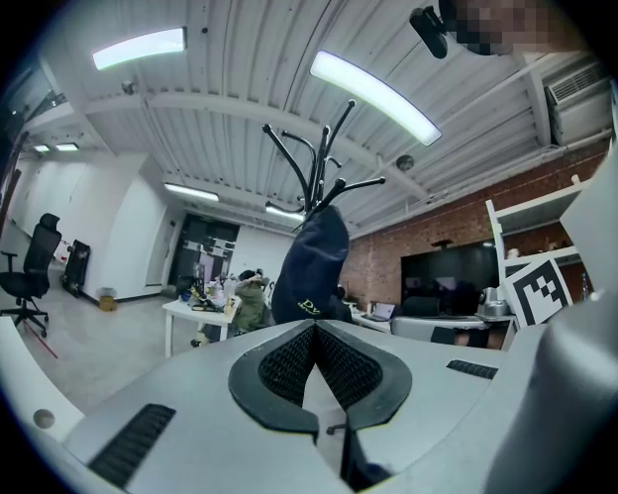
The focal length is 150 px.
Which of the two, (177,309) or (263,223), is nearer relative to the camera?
(177,309)

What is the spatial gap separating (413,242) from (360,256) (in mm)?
1385

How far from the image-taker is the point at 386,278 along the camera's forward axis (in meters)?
2.53

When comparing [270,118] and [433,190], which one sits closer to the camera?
[270,118]

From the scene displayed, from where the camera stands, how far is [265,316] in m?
1.64

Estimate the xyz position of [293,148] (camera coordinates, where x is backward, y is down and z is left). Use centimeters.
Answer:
(-180.6, -134.0, 20.9)

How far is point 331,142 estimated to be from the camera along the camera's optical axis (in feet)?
1.37

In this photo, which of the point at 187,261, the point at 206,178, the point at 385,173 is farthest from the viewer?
the point at 187,261

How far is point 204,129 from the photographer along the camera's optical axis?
4.842ft

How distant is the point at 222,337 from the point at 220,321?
0.510 feet

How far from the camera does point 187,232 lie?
358.5 centimetres

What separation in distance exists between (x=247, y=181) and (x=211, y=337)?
2.62m

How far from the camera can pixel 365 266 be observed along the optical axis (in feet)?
10.26

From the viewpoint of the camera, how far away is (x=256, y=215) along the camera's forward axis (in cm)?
365.5

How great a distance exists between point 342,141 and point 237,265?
380.6 centimetres

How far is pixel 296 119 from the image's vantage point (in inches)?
51.79

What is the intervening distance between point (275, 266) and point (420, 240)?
11.755 feet

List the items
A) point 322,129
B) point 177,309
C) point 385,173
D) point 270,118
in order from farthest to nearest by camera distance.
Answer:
point 385,173 → point 322,129 → point 270,118 → point 177,309

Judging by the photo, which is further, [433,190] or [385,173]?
[433,190]

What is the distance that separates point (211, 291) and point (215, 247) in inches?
106.74

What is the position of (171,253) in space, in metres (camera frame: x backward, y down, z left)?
(-3.323, 0.188, 3.816)

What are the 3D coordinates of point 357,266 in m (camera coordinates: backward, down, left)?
(-3.424, 0.469, -1.134)

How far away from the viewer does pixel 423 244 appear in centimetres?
197.9
